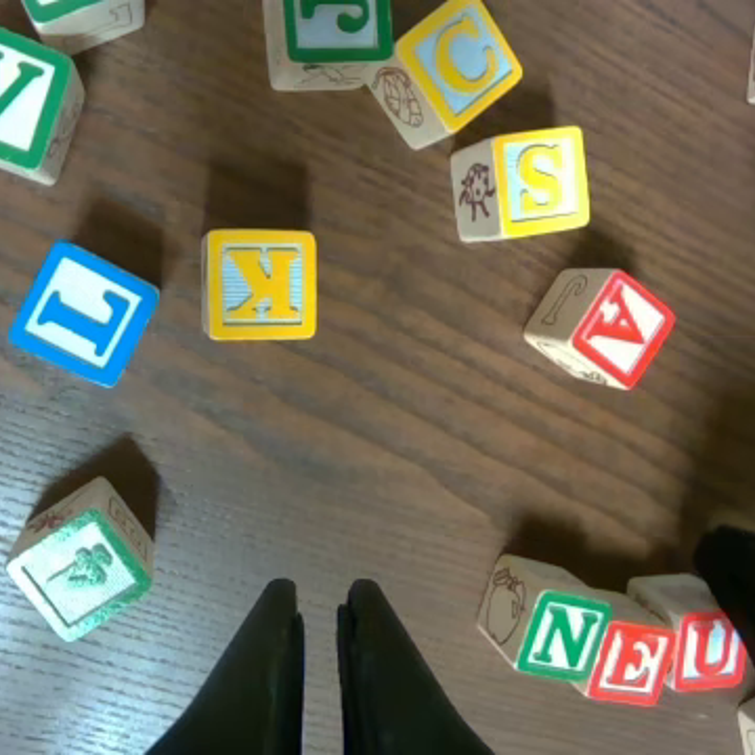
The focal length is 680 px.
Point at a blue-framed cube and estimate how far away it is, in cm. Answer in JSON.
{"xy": [89, 307], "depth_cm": 17.9}
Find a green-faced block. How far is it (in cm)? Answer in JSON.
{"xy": [573, 617], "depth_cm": 22.8}
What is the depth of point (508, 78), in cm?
19.5
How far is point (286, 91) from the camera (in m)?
0.211
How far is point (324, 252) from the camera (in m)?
0.221
